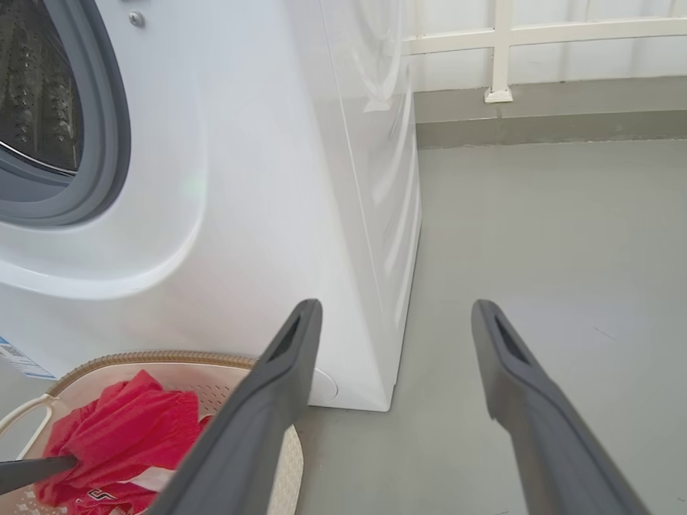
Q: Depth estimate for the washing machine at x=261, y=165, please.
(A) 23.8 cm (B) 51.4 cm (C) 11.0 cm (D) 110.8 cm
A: (A) 23.8 cm
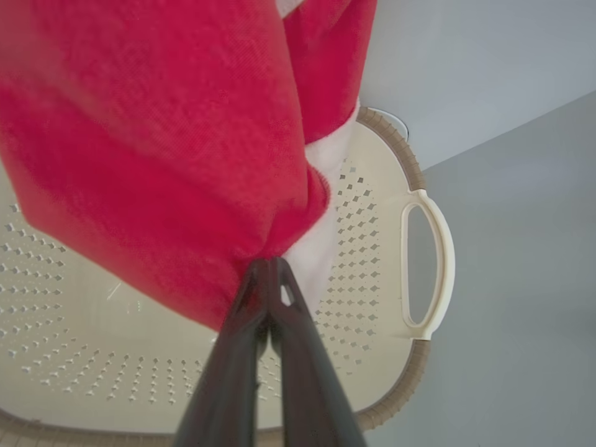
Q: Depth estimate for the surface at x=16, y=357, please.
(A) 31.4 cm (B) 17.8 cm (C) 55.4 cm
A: (B) 17.8 cm
